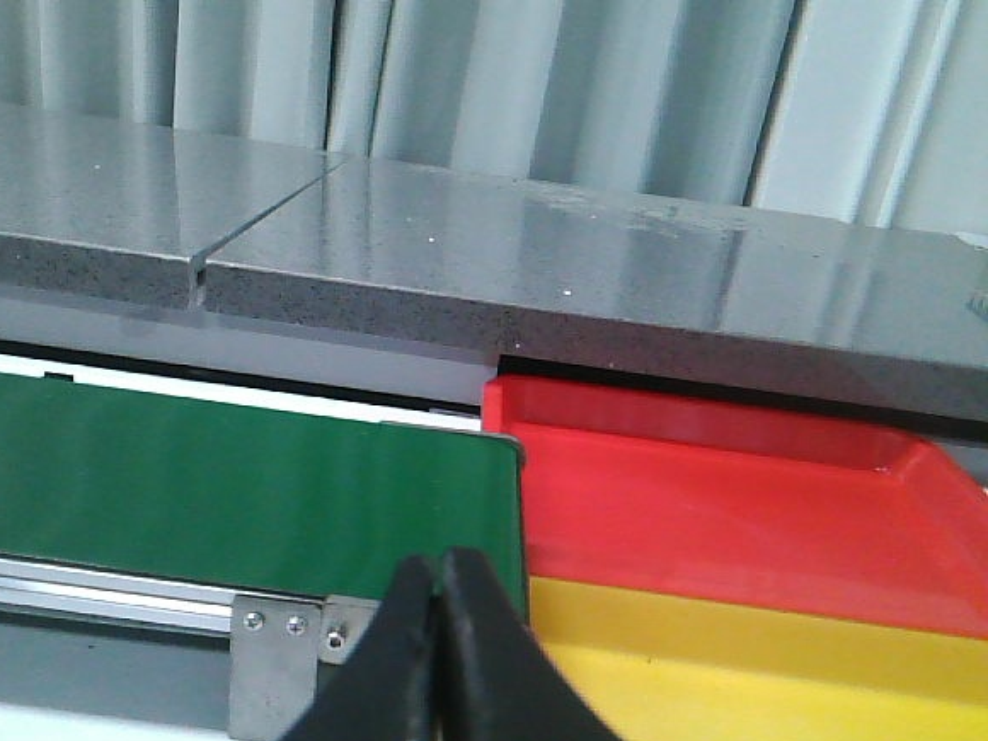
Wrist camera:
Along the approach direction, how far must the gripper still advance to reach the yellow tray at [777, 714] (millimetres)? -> 205 millimetres
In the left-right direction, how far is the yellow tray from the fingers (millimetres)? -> right 147 millimetres
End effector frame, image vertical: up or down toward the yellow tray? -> down
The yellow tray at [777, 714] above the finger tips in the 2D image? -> no
